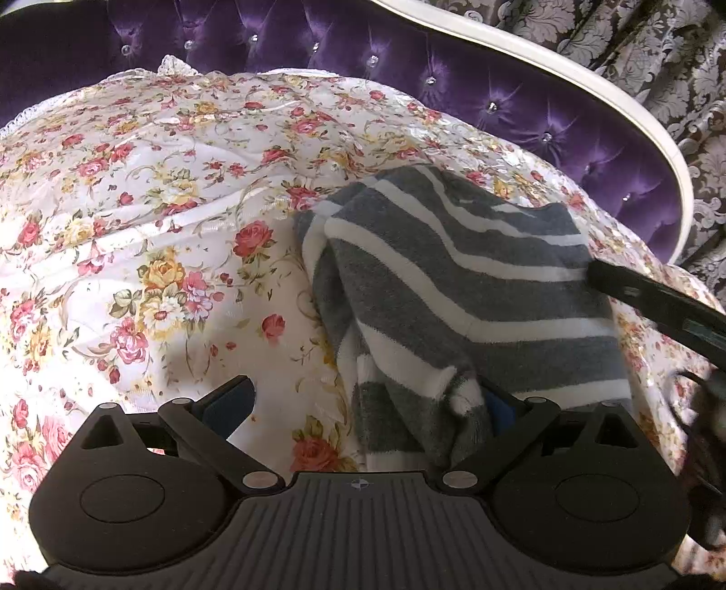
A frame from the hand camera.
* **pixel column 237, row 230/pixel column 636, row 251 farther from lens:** pixel column 636, row 251
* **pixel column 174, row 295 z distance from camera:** 0.162 meters
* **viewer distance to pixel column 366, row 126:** 0.326 meters
